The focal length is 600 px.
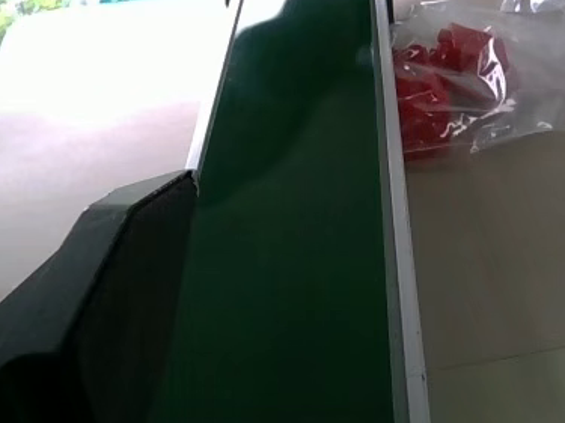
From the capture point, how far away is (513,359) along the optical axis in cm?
23.7

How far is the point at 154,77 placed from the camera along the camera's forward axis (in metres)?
0.436

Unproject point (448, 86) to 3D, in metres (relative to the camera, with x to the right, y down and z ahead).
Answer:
(0.090, -0.068, 0.313)

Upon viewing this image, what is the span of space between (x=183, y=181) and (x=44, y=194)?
296 mm

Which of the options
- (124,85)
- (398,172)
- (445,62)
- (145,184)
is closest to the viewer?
(145,184)

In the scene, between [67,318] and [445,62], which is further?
[445,62]

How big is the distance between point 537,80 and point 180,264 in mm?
300

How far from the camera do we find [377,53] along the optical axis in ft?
0.970

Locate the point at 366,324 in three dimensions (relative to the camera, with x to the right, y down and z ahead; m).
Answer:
(0.025, 0.033, 0.174)

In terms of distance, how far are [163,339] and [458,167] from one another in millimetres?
265

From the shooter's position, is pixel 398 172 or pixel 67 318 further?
pixel 398 172

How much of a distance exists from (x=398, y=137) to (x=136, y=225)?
184 millimetres

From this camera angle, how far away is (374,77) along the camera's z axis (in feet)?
0.920

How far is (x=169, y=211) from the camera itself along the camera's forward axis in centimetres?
8.9

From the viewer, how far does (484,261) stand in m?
0.273

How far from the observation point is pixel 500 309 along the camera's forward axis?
25.4 cm

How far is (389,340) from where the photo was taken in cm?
16.9

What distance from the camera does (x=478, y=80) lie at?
0.315 m

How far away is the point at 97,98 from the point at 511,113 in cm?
28.2

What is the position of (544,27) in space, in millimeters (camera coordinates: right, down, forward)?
(180, -126, 382)

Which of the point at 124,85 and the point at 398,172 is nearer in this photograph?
the point at 398,172

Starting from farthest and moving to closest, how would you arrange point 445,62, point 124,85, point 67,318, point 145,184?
point 124,85 > point 445,62 > point 145,184 > point 67,318

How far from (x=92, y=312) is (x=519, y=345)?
21.6cm
